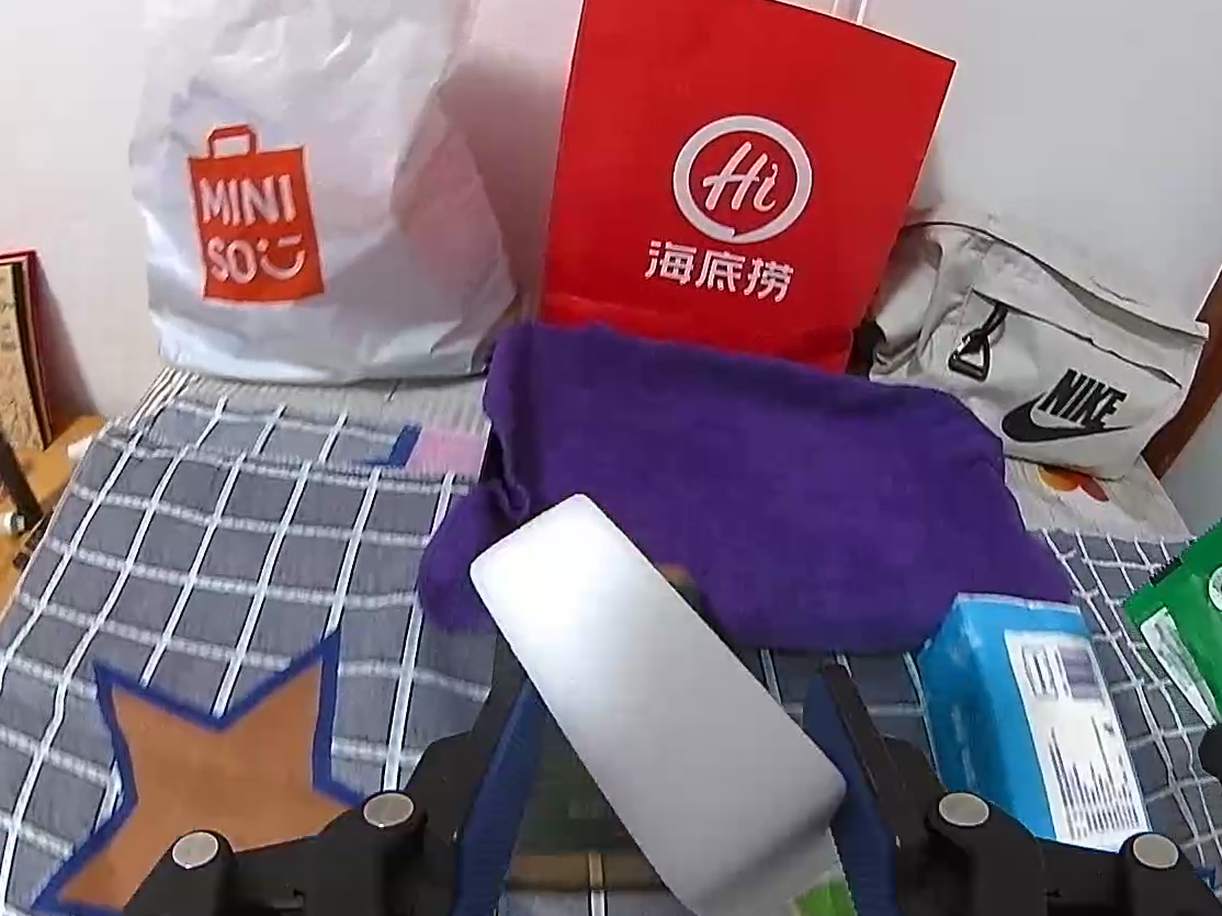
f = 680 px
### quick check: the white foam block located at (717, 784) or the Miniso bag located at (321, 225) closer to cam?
white foam block

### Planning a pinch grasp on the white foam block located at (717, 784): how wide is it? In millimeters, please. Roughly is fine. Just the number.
28

